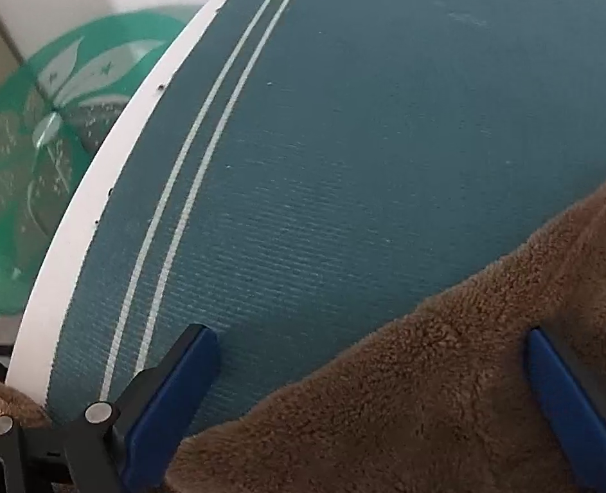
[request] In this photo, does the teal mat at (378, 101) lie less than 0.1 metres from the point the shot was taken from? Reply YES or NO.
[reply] NO
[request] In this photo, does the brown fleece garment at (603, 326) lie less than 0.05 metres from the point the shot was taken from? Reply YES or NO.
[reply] NO
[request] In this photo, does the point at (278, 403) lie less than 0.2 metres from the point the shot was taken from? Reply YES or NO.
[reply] YES
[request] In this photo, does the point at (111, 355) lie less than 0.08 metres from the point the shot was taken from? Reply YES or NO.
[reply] NO
